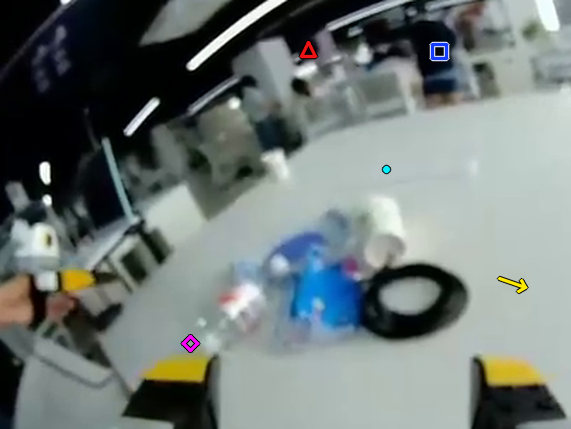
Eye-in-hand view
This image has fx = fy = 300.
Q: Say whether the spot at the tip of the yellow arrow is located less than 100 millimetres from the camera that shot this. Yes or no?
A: no
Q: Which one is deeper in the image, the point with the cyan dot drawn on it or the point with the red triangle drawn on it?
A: the point with the red triangle drawn on it
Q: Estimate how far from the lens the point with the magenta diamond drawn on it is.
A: 412 millimetres
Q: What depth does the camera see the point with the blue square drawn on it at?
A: 2045 millimetres
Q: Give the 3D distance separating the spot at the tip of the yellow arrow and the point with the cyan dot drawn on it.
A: 461 millimetres
